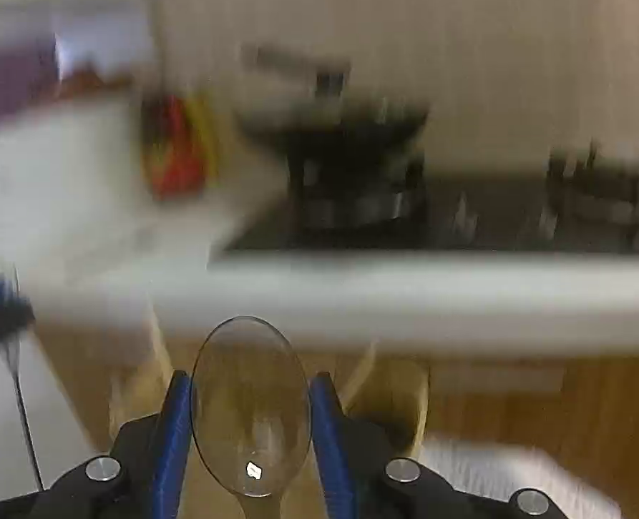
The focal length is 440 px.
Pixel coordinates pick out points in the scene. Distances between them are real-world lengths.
Point x=504, y=330 and point x=74, y=186: distance? Tell me briefly.
approx 741 mm
Please verify whether the lens is less than 690 mm from point x=504, y=330. Yes or no?
yes
Can you tell how much farther the camera is from point x=119, y=331 than from point x=275, y=480? Tell me briefly.
398 mm more distance.
need distance point x=119, y=331 to point x=275, y=480
Tell me briefly.
I'd say 468 mm.
Quick one: point x=146, y=154 or point x=74, y=186, which is farther out from the camera? Tell me briefly.
The more distant is point x=146, y=154.
